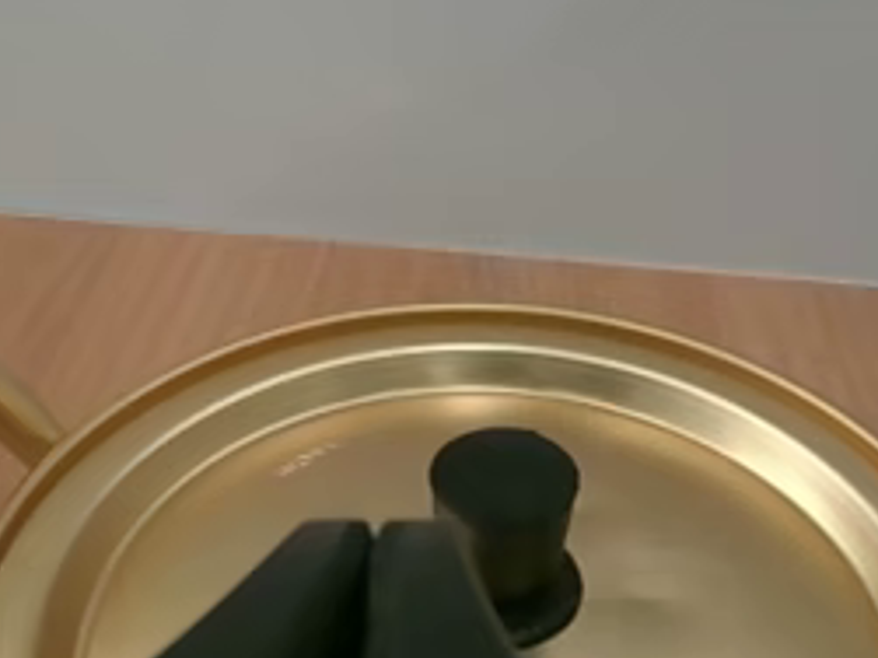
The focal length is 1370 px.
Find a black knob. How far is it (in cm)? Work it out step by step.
Pixel: (508, 481)
Edge pixels: (472, 433), (576, 604)
Span in the image = √((576 - 472)² + (604 - 433)²) = 200 px
Physical span ≈ 3.3 cm
Distance = focal length · physical span / span in the image = 1370 · 3.3 / 200 = 22.6 cm
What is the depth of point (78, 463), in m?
0.241
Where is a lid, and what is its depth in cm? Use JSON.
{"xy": [788, 652], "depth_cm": 22.3}
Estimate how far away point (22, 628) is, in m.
0.208
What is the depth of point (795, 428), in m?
0.266
